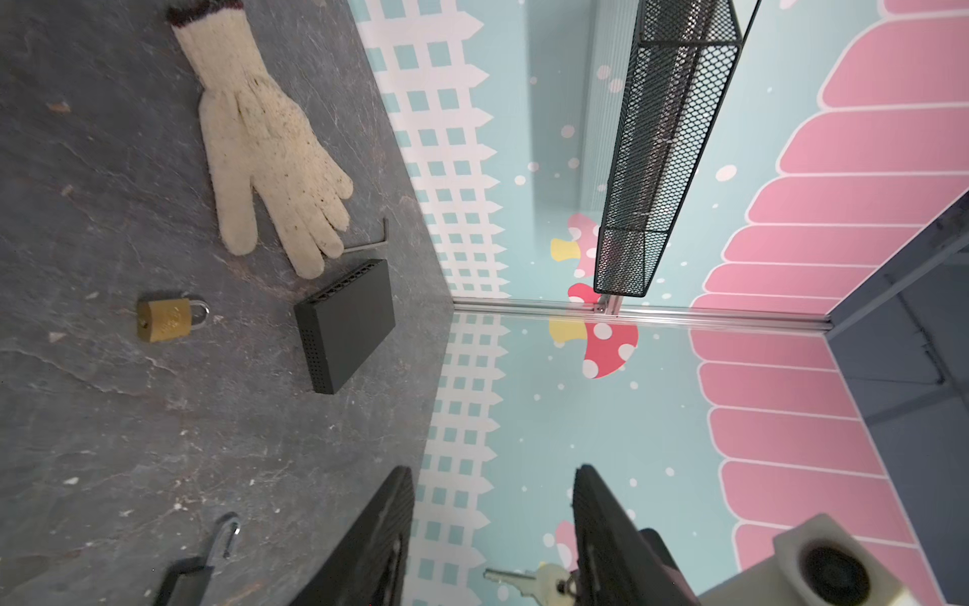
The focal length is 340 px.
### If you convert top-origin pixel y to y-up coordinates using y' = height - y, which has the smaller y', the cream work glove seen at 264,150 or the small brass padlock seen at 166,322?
the small brass padlock

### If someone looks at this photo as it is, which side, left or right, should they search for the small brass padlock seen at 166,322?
left

